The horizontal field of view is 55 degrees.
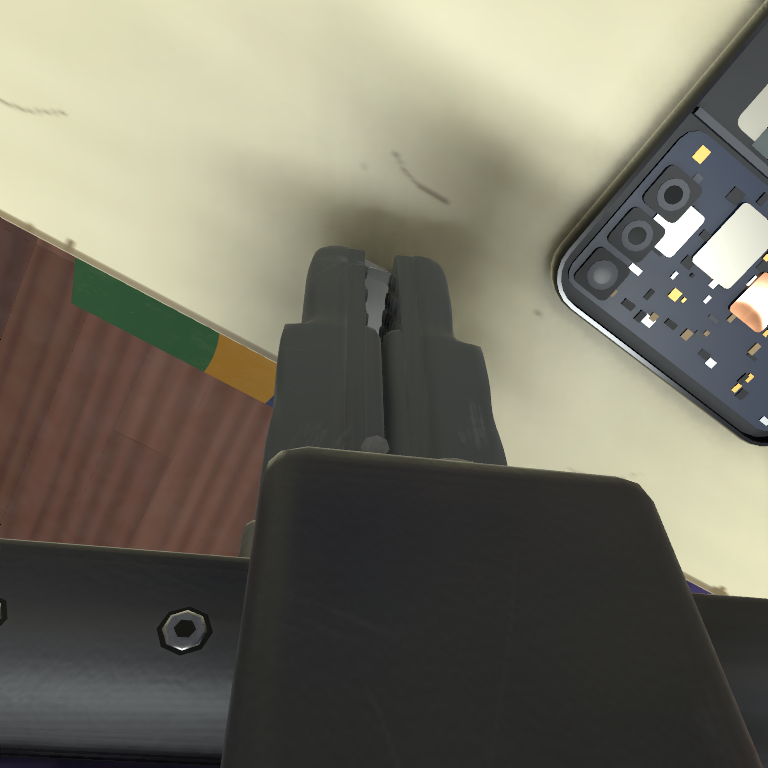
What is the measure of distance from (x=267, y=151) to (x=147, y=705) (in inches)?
5.18

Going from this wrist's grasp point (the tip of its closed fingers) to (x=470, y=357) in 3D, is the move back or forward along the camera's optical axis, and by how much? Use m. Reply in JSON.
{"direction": "back", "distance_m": 0.034}

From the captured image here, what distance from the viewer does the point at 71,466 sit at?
3.502 ft

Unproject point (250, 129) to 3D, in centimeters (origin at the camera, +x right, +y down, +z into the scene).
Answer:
(-3.0, -5.7, 16.4)

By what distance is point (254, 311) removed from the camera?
0.181 metres

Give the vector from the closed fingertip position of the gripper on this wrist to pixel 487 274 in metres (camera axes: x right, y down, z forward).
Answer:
(0.027, -0.010, 0.017)

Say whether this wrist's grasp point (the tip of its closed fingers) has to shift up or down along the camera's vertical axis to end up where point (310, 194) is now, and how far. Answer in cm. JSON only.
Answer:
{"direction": "up", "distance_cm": 2.7}

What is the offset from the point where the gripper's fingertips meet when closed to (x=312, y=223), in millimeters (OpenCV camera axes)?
(-14, -21, 14)

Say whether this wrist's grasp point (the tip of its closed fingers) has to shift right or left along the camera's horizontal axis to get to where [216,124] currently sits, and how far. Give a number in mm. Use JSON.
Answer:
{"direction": "left", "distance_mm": 34}

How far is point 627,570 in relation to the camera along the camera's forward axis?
5.2 centimetres

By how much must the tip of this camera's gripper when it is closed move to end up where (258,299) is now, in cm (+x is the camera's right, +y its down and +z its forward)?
(-2.8, -0.4, 2.2)

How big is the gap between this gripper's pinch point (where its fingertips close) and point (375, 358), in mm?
38

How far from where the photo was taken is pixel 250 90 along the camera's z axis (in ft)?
0.528

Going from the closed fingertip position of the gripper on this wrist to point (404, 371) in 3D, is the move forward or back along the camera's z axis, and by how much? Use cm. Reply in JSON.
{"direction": "back", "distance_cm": 3.8}

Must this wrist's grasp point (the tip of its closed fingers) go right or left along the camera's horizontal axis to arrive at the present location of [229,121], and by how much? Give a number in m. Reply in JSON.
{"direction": "left", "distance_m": 0.031}

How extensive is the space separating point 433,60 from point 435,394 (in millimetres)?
82

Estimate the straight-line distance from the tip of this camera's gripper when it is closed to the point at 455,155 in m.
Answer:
0.040

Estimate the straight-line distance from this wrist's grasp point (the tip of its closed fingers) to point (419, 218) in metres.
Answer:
0.028

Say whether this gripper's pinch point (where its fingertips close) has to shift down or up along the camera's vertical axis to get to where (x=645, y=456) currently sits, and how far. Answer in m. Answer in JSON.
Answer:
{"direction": "down", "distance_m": 0.035}
